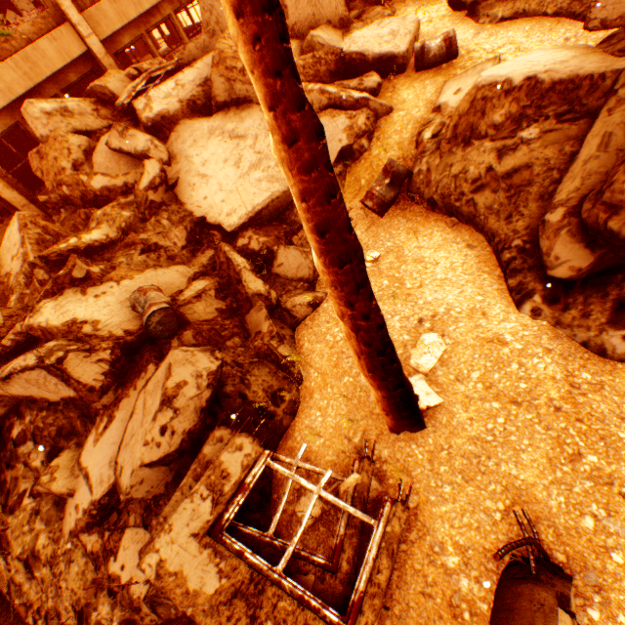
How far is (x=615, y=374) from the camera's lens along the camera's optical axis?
2.94 m

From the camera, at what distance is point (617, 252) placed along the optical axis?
2980 millimetres

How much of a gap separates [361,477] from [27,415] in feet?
17.7

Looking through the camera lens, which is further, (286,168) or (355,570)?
(355,570)

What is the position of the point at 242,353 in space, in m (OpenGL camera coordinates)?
(-1.12, -0.65, -5.00)

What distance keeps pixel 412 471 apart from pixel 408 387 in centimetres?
103

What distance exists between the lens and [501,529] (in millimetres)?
2611

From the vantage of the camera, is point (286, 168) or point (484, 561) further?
point (484, 561)

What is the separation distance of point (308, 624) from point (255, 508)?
62.1 inches

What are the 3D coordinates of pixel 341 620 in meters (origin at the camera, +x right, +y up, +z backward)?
(0.21, -2.29, -2.32)

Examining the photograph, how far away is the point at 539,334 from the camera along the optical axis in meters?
3.38

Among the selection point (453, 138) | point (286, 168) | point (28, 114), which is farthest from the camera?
point (28, 114)

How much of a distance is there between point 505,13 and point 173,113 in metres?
8.02

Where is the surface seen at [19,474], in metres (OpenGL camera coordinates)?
(-4.56, -2.51, -4.86)

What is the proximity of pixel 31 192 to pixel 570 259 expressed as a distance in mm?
13348

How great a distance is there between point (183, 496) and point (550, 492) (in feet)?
10.9

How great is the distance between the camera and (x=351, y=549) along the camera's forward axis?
9.04 ft

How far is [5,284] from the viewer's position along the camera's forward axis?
7.21 metres

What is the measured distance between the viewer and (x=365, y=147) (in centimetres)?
673

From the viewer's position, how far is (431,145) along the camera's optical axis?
17.9ft

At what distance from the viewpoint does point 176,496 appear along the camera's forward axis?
124 inches

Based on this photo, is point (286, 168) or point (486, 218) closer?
point (286, 168)

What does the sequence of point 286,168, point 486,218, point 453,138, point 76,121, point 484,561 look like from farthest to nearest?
point 76,121 > point 453,138 > point 486,218 > point 484,561 > point 286,168
